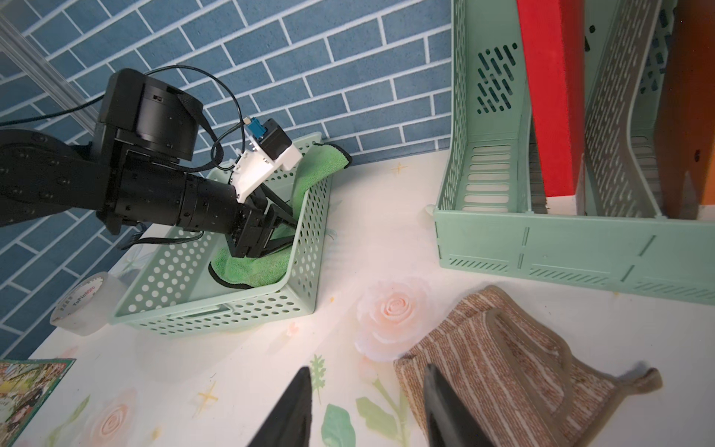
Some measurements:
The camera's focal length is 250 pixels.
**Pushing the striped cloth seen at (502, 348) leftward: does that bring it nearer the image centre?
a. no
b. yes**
b

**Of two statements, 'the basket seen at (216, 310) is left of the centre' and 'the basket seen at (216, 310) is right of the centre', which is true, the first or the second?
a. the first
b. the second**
a

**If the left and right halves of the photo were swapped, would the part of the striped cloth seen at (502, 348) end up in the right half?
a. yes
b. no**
b

